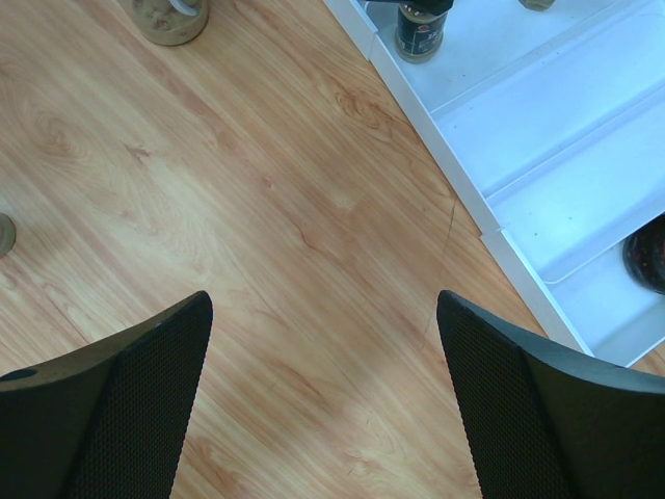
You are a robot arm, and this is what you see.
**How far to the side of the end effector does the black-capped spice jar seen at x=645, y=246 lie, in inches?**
Right by 9.9 in

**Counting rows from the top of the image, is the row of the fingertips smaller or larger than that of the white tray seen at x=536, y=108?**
Larger

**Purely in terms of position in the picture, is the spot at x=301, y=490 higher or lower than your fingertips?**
Lower

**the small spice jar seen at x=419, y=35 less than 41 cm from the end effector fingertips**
Yes

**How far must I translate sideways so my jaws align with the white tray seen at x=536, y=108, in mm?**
Right by 182 mm

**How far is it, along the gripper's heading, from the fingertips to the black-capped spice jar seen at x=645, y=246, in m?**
Around 0.123 m

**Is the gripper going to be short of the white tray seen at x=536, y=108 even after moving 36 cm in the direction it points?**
No

